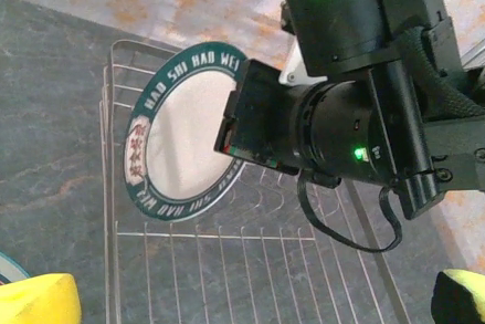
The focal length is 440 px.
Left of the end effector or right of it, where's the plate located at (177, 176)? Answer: left
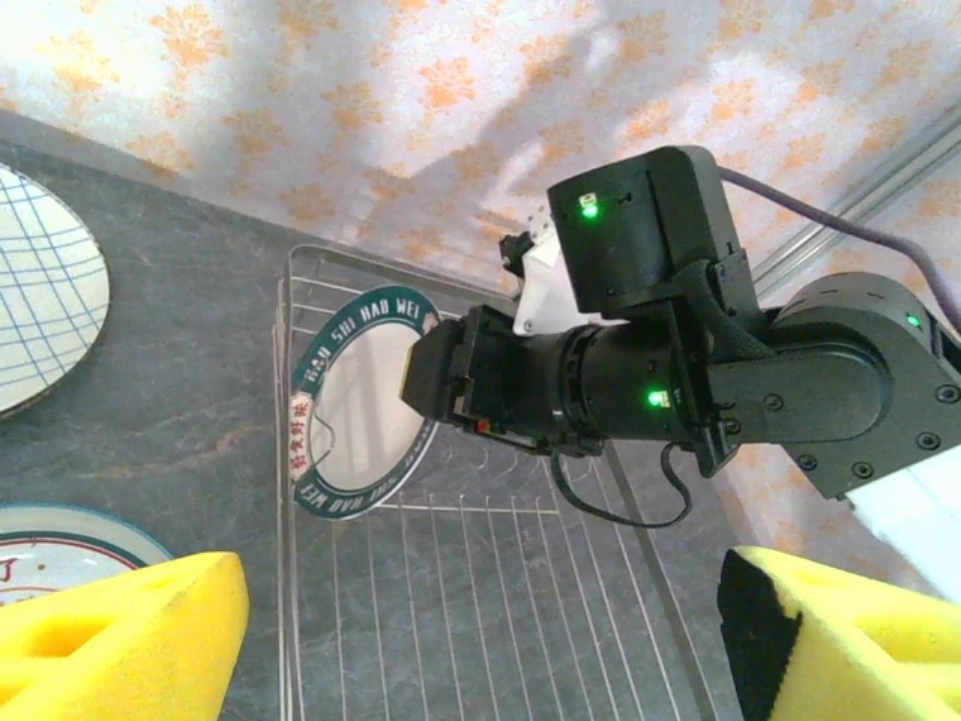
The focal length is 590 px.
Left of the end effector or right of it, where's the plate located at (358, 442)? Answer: left
